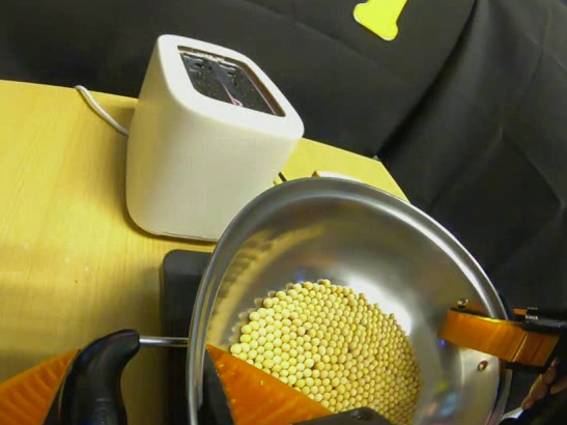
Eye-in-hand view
The black induction cooktop seen at (180, 280) is how far from the camera (mm)? Return JSON.
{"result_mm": 235}

Is the point at (51, 17) less than 160 millimeters away from where the picture was taken? Return JSON.
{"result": false}

Looking at this photo, what's the depth of the point at (134, 307) (mm)? Return JSON.
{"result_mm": 251}

